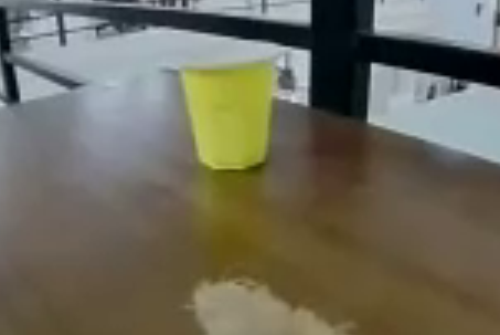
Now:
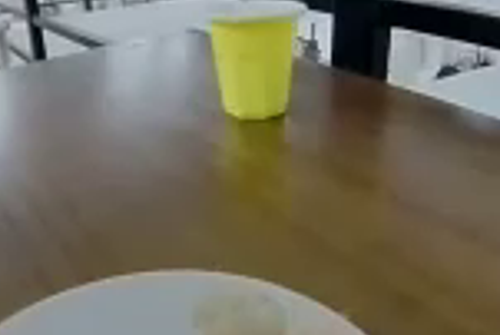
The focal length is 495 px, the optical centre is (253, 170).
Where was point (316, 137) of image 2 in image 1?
[297, 190]
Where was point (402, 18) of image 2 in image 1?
[381, 53]
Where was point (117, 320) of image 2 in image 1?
out of view
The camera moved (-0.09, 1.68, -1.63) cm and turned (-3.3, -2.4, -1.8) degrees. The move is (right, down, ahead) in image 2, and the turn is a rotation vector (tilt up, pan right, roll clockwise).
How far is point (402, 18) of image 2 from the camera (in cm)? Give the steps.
Match in image 1: (381, 53)
Lens distortion: too large to triangulate
Depth ≈ 49.6 cm
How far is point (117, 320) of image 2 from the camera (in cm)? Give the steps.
Match in image 1: out of view, so can't triangulate
Depth ≈ 17.3 cm
